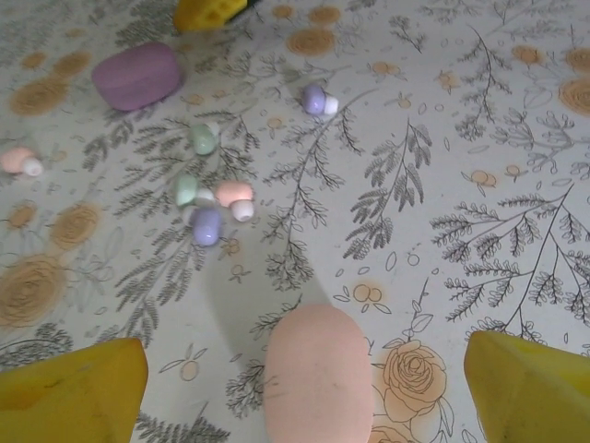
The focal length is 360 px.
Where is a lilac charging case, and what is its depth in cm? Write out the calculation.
Location: (142, 74)
Edges: (99, 92), (176, 61)
Apparent span = √((176 - 99)² + (92 - 61)²) = 83 px
Real span ≈ 5.7 cm
Depth = focal length × real span / apparent span = 360 × 5.7 / 83 = 24.7 cm
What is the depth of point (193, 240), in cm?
19.8
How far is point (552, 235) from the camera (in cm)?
18.3
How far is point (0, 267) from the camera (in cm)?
19.9
